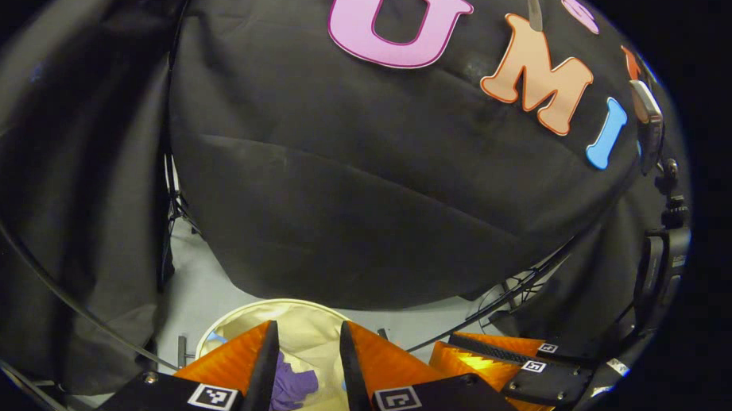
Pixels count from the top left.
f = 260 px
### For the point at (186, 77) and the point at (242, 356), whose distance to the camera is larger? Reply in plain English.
The point at (186, 77), by depth.

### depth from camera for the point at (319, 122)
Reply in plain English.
52.3 cm from the camera.

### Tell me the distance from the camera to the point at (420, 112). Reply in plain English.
Somewhere near 52.1 cm.

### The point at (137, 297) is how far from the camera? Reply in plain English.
Around 41.2 cm.

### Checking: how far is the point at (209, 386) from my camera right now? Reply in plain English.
About 5.5 cm from the camera.

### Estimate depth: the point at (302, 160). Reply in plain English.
56.0 cm, roughly.

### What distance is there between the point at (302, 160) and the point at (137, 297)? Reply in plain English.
I get 60.0 cm.

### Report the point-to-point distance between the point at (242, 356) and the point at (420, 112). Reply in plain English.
Estimated: 56.3 cm.

